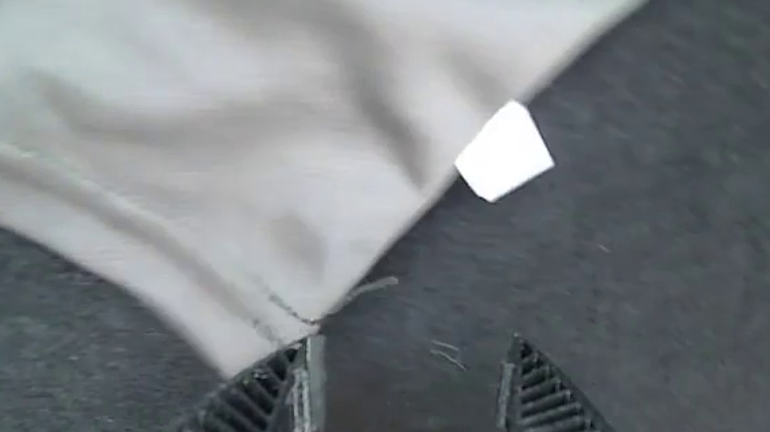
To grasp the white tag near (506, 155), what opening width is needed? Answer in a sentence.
The width of the white tag near (506, 155) is 1.0 inches.
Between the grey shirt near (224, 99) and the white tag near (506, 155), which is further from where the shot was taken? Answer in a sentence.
Of the white tag near (506, 155) and the grey shirt near (224, 99), the one sitting further away is the white tag.
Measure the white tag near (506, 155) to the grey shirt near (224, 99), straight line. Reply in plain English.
Straight-line distance, the white tag near (506, 155) to the grey shirt near (224, 99): 3.1 inches.
